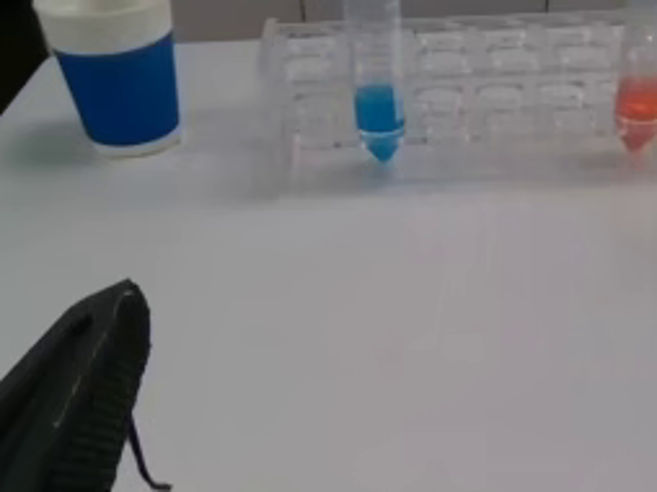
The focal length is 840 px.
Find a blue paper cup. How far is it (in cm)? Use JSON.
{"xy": [107, 11], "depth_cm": 45.6}
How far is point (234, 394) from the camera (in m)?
0.355
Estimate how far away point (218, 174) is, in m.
0.495
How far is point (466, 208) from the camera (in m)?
0.458
